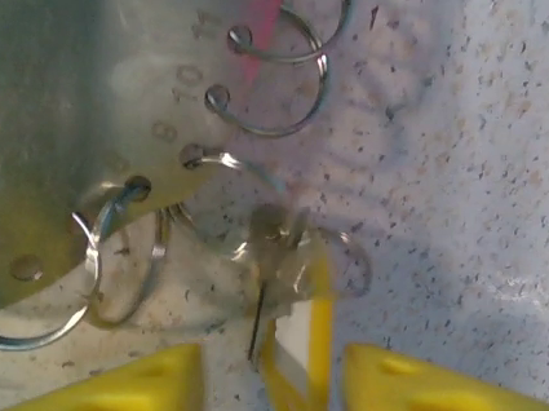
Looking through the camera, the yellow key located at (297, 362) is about 3.9in away.
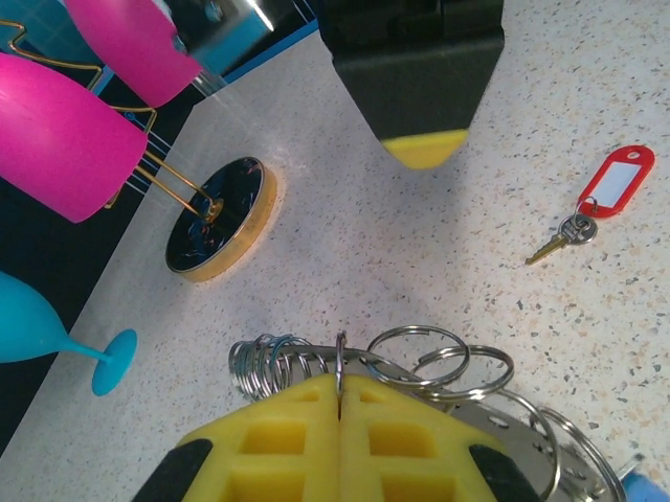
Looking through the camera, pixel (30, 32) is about 23.4in away.
